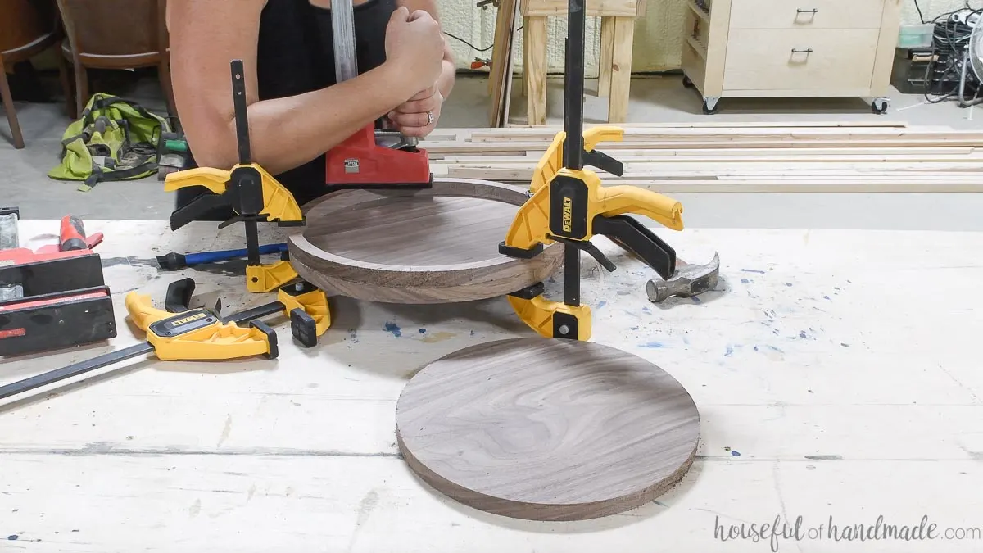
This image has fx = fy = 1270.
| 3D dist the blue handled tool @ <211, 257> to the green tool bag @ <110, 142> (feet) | 7.4 |
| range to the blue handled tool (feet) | 5.5 |
